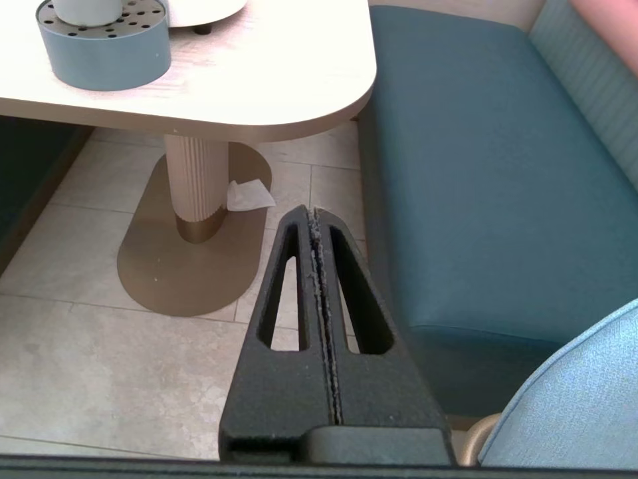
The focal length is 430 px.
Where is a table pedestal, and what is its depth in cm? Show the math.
Position in the image: (193, 241)
Opposite edges: (133, 217), (262, 239)
Apparent span = √((262 - 133)² + (239 - 217)²) = 131 px
True span ≈ 38.1 cm
Depth = focal length × true span / apparent span = 430 × 38.1 / 131 = 125.1 cm
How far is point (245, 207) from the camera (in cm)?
126.8
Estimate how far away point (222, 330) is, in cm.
103.0
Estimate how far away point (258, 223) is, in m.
1.25
